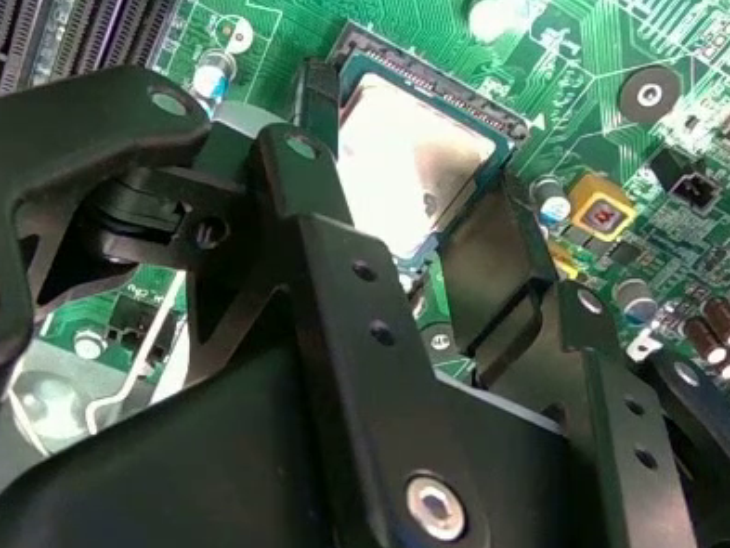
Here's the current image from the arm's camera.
For point (721, 240) versus point (75, 69), the deeper object is point (721, 240).
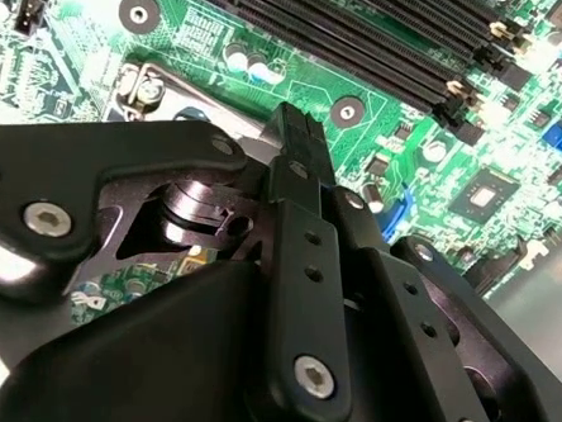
For point (112, 358) versus point (400, 10), the deeper object is point (400, 10).
